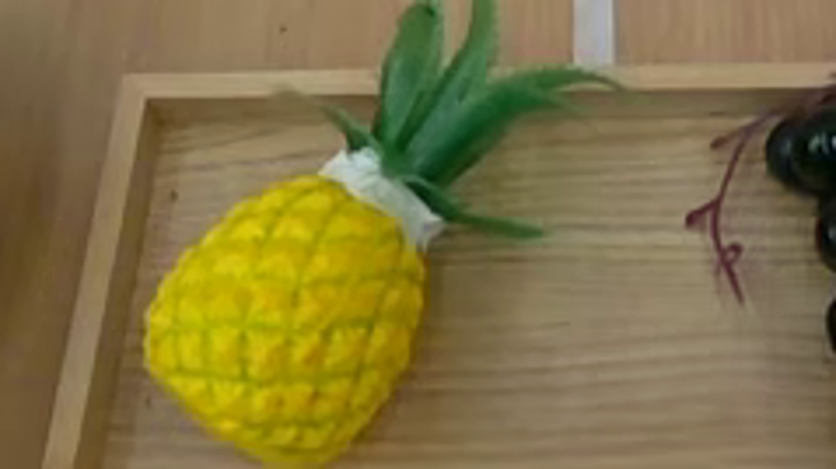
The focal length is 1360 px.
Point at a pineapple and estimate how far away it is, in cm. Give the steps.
Pixel: (285, 320)
Edges: (221, 433), (492, 63)
Span in pixels = √((492 - 221)² + (433 - 63)²) = 459 px
Physical span ≈ 10.6 cm
Distance from the camera = focal length · physical span / span in pixels = 1360 · 10.6 / 459 = 31.4 cm
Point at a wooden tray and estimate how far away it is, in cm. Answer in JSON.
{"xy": [592, 372], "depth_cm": 34.5}
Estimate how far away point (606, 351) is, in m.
0.35
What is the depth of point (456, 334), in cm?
35.1
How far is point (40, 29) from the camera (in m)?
0.41
